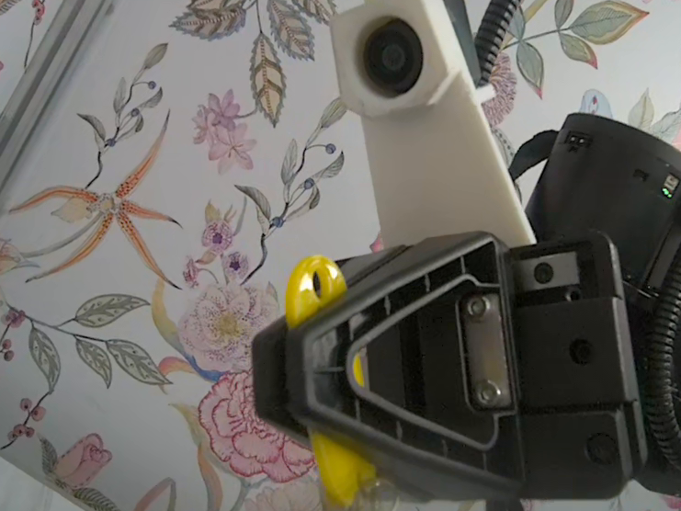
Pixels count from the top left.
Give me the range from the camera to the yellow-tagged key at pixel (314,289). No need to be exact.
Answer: ~0.13 metres.
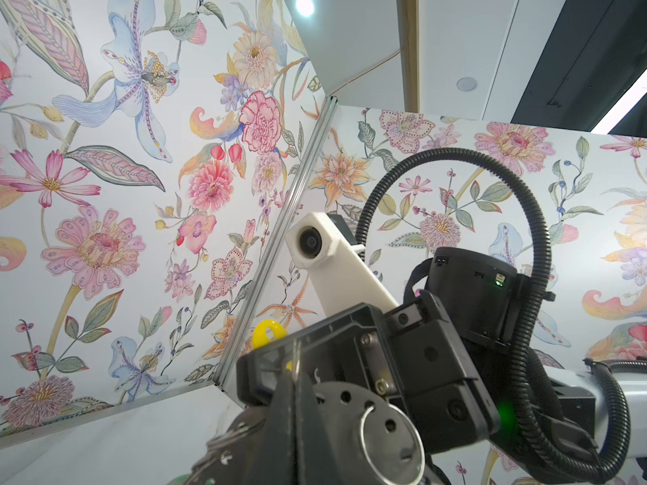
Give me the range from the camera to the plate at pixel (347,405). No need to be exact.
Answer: ~0.11 metres.
